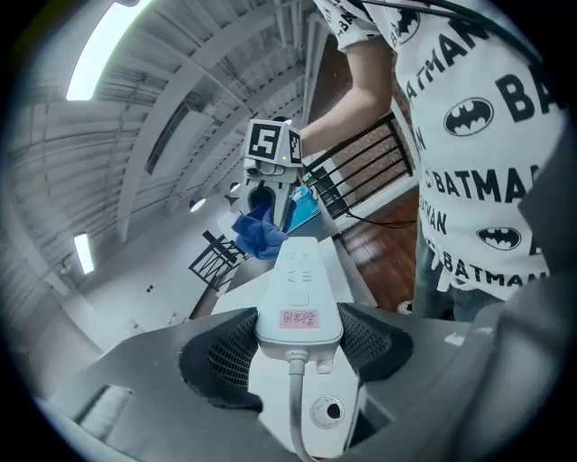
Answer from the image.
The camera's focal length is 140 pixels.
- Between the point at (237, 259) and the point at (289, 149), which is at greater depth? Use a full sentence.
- When the point at (237, 259) and the point at (289, 149) are compared by camera distance, the farther is the point at (237, 259).
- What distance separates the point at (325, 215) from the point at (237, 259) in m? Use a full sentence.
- The direct distance between the point at (325, 215) and the point at (237, 259) works out to 2.773m.
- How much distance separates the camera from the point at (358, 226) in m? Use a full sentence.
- Seen from the camera, the point at (358, 226) lies at a depth of 1.609m.
